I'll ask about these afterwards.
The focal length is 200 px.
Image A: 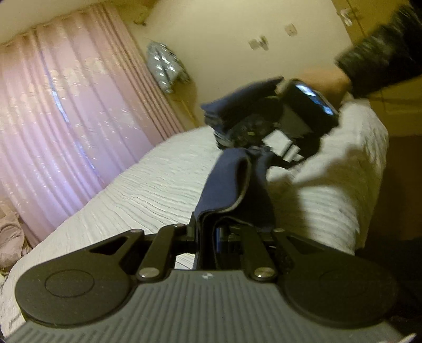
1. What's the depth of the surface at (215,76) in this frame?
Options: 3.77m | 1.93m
1.93m
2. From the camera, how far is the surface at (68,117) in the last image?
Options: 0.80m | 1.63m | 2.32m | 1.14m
1.63m
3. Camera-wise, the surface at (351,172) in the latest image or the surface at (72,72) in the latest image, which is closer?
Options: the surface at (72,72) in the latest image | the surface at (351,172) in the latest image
the surface at (351,172) in the latest image
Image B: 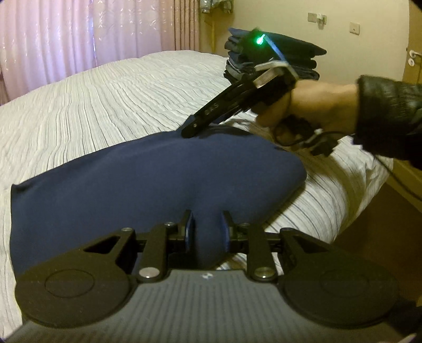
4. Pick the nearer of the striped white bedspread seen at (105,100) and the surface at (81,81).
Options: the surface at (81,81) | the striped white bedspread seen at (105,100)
the striped white bedspread seen at (105,100)
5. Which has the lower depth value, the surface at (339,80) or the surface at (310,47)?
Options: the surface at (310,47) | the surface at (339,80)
the surface at (310,47)
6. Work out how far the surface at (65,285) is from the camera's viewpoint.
0.04m.
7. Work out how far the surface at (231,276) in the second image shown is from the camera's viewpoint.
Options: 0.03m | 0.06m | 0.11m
0.06m
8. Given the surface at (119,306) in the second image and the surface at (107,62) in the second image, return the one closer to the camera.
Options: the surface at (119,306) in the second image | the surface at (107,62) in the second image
the surface at (119,306) in the second image
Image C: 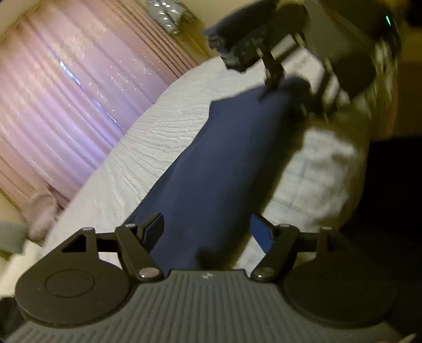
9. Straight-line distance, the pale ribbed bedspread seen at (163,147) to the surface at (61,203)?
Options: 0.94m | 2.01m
2.01m
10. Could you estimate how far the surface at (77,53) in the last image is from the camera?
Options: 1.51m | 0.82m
1.51m
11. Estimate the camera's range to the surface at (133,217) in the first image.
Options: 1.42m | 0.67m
0.67m
